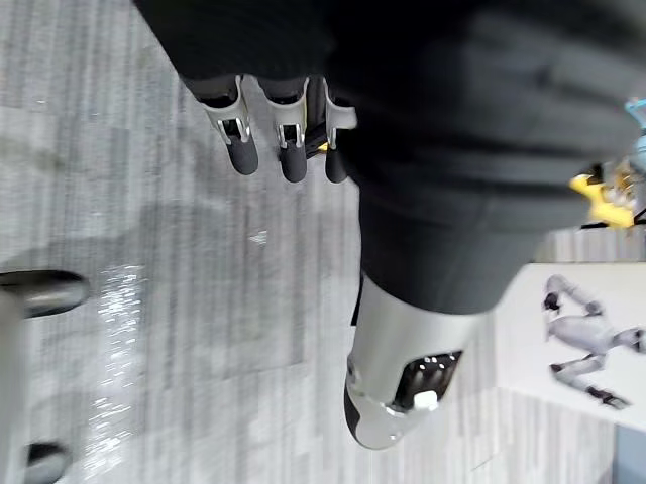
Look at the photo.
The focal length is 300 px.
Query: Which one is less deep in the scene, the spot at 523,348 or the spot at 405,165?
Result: The spot at 405,165
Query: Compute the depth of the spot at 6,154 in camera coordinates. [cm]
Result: Around 45.2 cm
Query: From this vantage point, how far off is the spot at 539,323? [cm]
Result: Around 105.3 cm
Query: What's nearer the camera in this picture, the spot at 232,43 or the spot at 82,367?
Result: The spot at 232,43
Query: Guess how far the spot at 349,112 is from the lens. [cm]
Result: Around 14.3 cm
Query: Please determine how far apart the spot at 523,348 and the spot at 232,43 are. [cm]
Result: Around 129.7 cm
